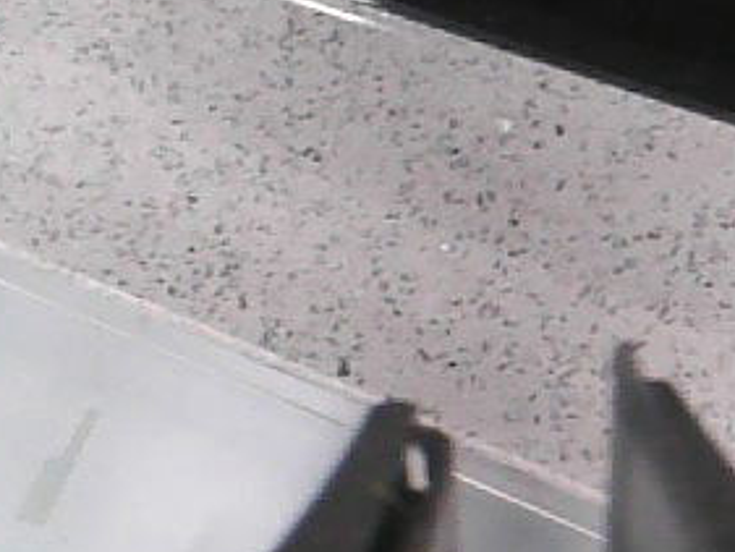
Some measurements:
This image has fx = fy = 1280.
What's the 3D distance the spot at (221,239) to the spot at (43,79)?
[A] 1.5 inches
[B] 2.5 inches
B
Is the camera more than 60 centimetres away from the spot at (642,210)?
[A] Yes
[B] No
B
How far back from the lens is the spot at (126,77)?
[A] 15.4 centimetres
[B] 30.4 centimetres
B
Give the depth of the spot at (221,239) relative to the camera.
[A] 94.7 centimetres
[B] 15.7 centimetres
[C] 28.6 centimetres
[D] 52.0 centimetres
C
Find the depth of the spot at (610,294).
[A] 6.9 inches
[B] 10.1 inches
B
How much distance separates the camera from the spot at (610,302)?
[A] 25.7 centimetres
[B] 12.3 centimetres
A
